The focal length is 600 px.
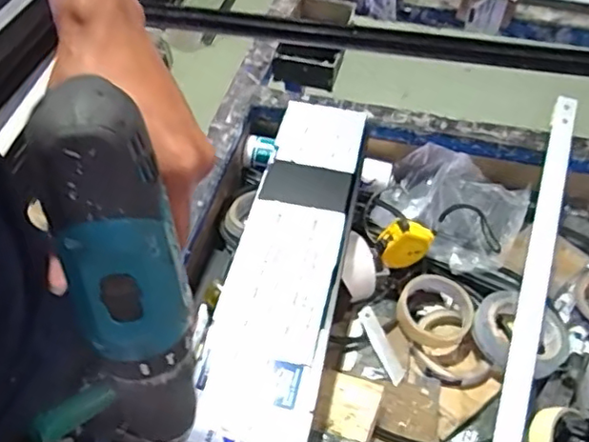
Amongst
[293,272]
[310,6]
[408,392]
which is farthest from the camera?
[310,6]

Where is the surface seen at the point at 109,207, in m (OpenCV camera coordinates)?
(-0.078, -0.006, 0.252)

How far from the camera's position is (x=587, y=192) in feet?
2.803

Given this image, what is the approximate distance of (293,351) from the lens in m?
0.546

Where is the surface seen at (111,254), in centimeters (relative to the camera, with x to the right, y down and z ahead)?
(-8.1, 1.5, 26.4)

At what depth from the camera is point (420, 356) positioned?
27.75 inches

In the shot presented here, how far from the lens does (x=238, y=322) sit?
0.565 meters

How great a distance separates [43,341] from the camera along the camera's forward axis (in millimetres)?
466

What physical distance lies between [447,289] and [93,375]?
1.394 ft

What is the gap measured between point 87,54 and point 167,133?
59 mm

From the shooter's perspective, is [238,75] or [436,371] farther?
[238,75]

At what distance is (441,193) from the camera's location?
81.1 centimetres

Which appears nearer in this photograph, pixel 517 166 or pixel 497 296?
pixel 497 296

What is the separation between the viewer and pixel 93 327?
0.290 meters

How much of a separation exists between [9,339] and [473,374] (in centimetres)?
49.9

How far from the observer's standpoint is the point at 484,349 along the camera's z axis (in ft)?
2.272

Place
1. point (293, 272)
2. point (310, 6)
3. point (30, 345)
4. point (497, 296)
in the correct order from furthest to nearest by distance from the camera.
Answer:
point (310, 6) → point (497, 296) → point (293, 272) → point (30, 345)

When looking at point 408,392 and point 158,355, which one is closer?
point 158,355

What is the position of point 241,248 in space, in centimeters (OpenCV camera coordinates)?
(-5.5, 2.8, 62.1)

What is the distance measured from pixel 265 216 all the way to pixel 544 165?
0.432 meters

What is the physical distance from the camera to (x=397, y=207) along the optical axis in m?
0.832

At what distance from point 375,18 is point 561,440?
2.426 feet

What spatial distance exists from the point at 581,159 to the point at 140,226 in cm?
72.4
